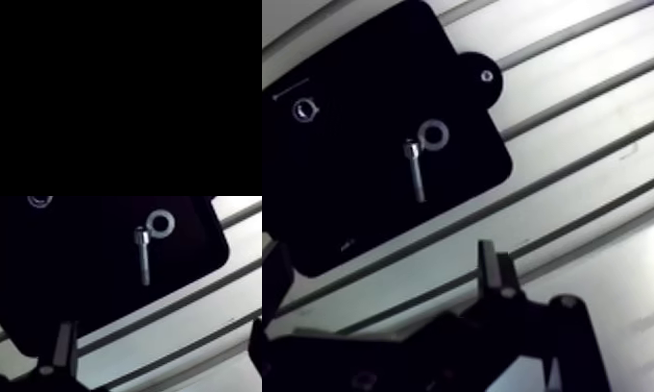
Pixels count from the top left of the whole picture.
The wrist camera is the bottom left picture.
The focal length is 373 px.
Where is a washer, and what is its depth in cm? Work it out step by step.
Position in the image: (159, 223)
Endpoints: (152, 211), (169, 235)
Size in the image = sqrt((169 - 152)^2 + (235 - 211)^2) = 29 px
True size ≈ 2.4 cm
Depth = focal length * true size / size in the image = 373 * 2.4 / 29 = 30.9 cm
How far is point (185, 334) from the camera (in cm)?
34.4
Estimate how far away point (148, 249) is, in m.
0.297
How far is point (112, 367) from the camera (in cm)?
35.3
